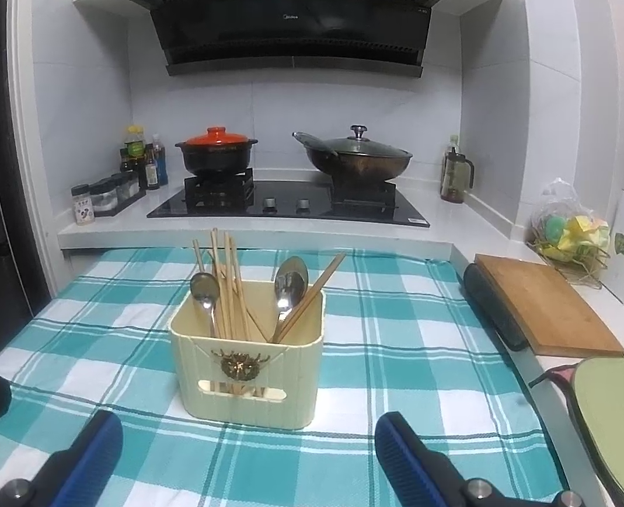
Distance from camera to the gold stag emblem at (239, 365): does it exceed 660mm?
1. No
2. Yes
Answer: 1.
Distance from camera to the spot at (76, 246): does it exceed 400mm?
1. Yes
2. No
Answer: 1.
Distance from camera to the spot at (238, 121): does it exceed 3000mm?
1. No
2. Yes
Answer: 1.
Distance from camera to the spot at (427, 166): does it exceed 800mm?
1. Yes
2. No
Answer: 1.
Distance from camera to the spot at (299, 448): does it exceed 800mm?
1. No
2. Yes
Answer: 1.
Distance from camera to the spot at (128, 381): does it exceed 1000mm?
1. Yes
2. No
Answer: 2.
